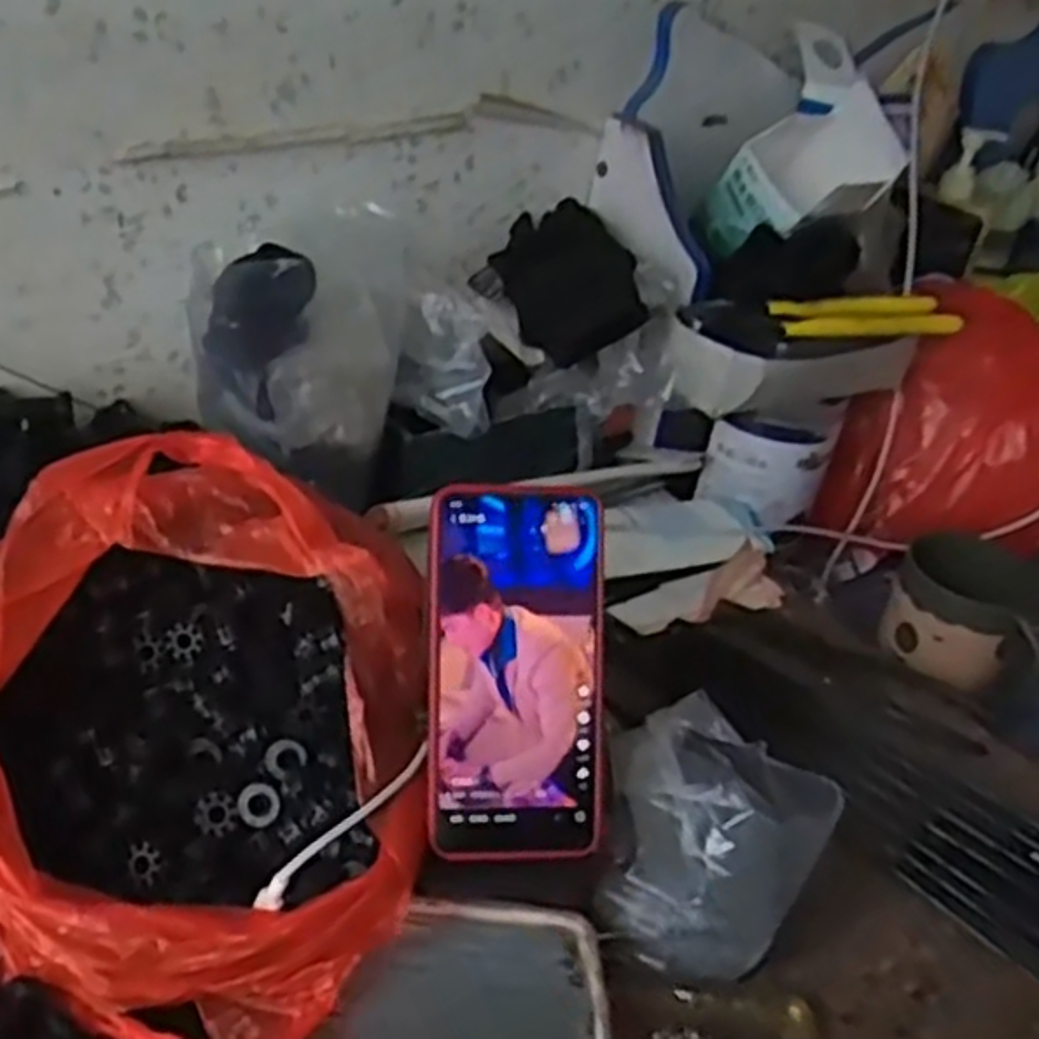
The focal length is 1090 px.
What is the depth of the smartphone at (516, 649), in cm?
48.2
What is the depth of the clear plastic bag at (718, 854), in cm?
52.6
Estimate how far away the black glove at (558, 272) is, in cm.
79.1
